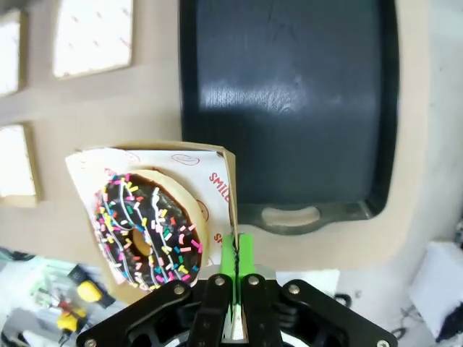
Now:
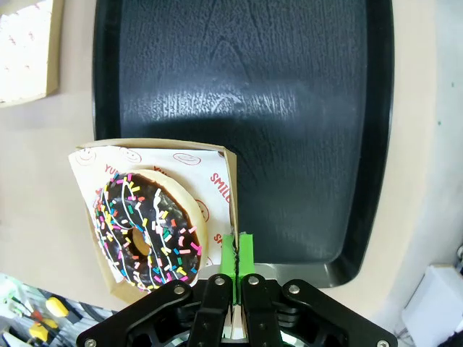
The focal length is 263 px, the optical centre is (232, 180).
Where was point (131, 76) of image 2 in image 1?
[206, 52]
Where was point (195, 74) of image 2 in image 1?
[259, 52]
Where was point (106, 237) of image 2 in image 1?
moved
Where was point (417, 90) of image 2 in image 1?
[415, 66]
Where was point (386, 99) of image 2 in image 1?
[395, 71]
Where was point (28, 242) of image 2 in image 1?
[80, 214]
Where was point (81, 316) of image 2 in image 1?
[114, 300]
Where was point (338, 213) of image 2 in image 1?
[366, 158]
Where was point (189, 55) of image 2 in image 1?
[254, 38]
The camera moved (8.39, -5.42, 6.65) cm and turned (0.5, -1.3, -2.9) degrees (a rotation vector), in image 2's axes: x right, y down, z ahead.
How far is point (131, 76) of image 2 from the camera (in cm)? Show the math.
Same point in image 1: (206, 52)
Lens distortion: too large to triangulate
Depth by eye ≈ 23.8 cm
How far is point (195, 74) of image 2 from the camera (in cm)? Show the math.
Same point in image 1: (259, 52)
Lens distortion: too large to triangulate
Depth by eye ≈ 23.4 cm
